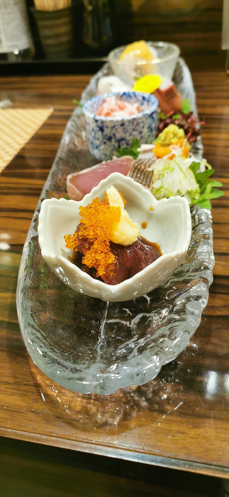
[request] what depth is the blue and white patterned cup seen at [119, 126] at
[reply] 36.8 cm.
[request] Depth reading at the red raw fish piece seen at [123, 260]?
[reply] 24.9 cm.
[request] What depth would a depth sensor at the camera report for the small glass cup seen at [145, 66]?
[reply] 50.1 cm.
